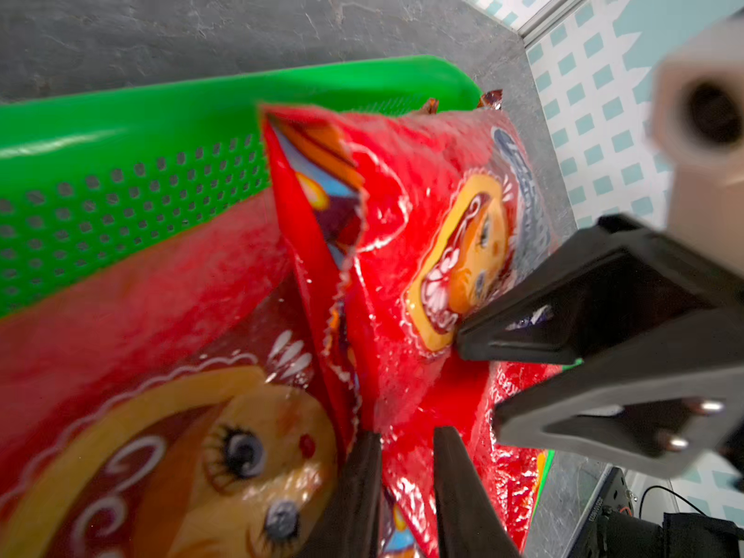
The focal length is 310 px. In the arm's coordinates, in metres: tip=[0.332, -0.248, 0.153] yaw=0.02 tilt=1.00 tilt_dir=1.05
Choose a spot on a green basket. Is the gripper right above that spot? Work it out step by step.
Green basket: at (82, 177)
Going straight down, the gripper lands at: (388, 445)
Gap right in the image ≈ -0.094 m
Gap up in the image ≈ 0.078 m
Image right, in the arm's axes = (cos(yaw), sin(yaw)) = (cos(0.02), sin(0.02)) = (1.000, 0.020)
Image up, in the arm's axes = (-sin(yaw), cos(yaw)) = (-0.020, 1.000)
Move = gap right * image right + gap up * image up = -0.094 * (1.000, 0.020) + 0.078 * (-0.020, 1.000) = (-0.096, 0.076) m
Target = tip + move = (0.332, -0.248) + (-0.096, 0.076) = (0.236, -0.172) m
Distance to move = sqrt((-0.096)^2 + 0.076^2) = 0.122 m
Lined up (within 0.02 m)? 0.122 >= 0.02, so no
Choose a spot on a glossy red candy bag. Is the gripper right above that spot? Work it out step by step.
Glossy red candy bag: at (443, 239)
Going straight down, the gripper lands at: (388, 445)
Gap right in the image ≈ 0.003 m
Gap up in the image ≈ 0.060 m
Image right, in the arm's axes = (cos(yaw), sin(yaw)) = (cos(0.02), sin(0.02)) = (1.000, 0.020)
Image up, in the arm's axes = (-sin(yaw), cos(yaw)) = (-0.020, 1.000)
Move = gap right * image right + gap up * image up = 0.003 * (1.000, 0.020) + 0.060 * (-0.020, 1.000) = (0.002, 0.060) m
Target = tip + move = (0.332, -0.248) + (0.002, 0.060) = (0.334, -0.188) m
Distance to move = sqrt(0.002^2 + 0.060^2) = 0.060 m
Lined up (within 0.02 m)? 0.060 >= 0.02, so no
